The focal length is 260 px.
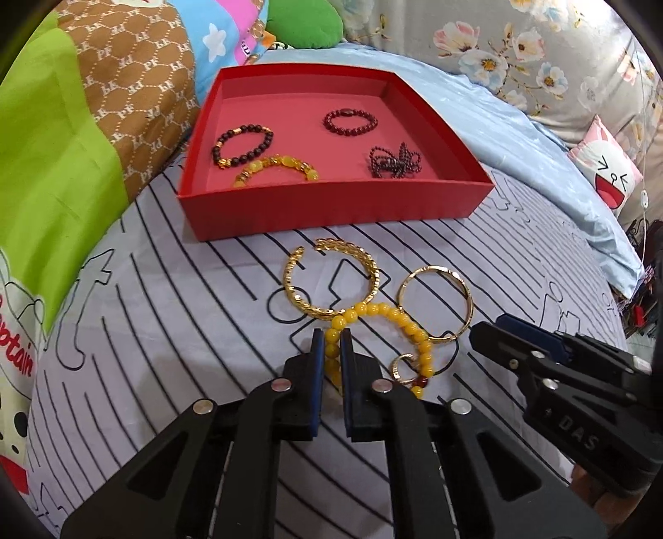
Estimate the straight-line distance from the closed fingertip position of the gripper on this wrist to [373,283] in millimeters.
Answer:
49

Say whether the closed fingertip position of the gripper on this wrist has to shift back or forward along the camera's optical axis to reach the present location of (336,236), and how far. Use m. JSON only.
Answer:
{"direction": "forward", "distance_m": 0.052}

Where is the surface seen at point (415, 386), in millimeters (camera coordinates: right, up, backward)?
(46, -64, -124)

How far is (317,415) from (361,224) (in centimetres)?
15.2

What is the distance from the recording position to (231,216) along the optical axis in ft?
0.493

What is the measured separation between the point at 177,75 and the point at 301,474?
0.347m

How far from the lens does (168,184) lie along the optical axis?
0.189m

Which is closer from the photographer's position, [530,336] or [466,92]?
[530,336]

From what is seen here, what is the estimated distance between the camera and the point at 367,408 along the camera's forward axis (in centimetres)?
6.8

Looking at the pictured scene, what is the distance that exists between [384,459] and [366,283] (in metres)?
0.107

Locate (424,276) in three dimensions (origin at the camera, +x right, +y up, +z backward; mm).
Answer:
(67, -4, -174)

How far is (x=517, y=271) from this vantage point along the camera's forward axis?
19.7 cm

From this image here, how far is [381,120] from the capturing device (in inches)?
10.99

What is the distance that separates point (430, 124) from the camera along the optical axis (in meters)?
0.239

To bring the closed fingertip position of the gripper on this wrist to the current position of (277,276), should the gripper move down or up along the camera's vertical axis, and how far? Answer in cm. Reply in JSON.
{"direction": "up", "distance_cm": 3.1}

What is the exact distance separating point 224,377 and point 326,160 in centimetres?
19.8

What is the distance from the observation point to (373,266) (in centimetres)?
16.5

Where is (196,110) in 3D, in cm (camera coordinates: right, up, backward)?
(-16.3, 19.3, -23.4)

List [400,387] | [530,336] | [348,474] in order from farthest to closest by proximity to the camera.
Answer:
1. [530,336]
2. [348,474]
3. [400,387]

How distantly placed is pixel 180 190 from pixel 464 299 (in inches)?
8.00

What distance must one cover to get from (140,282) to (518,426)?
273 millimetres

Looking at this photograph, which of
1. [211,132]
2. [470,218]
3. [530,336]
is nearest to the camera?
[530,336]

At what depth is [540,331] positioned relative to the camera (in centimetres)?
11.8

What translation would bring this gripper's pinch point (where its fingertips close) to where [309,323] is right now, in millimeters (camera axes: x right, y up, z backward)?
(-12, 5, -11)

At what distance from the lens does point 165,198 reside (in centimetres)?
17.9

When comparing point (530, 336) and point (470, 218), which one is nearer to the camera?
point (530, 336)

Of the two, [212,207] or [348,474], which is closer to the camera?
[348,474]
